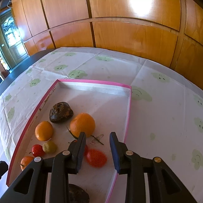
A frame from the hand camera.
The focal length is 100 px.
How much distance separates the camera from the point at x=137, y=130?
~16.3 centimeters
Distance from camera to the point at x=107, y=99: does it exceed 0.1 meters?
Yep
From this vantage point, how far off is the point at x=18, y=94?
~28.1 centimeters
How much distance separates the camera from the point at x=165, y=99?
~20.4 centimeters
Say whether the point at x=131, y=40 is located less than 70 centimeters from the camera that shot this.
Yep
